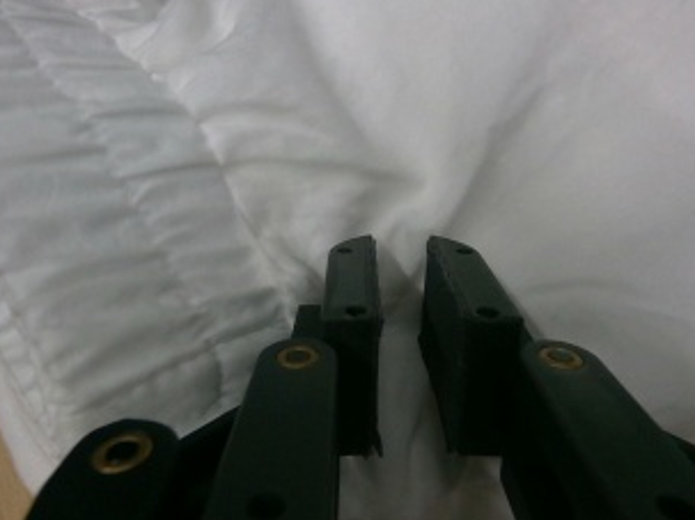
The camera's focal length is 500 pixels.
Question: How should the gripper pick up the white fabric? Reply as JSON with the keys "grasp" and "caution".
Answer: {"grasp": "pinch a raised fold between the two jaws", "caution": "lift slowly so the fabric does not slip or snag"}

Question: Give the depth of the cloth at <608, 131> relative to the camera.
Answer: 0.110 m

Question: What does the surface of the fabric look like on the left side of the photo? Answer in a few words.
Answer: Puckered, with stitched seam lines

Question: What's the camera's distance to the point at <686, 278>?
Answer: 0.096 m

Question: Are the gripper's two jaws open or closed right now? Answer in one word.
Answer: Open

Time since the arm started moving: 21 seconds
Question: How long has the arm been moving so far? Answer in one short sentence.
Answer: The arm has been moving for 21 seconds.

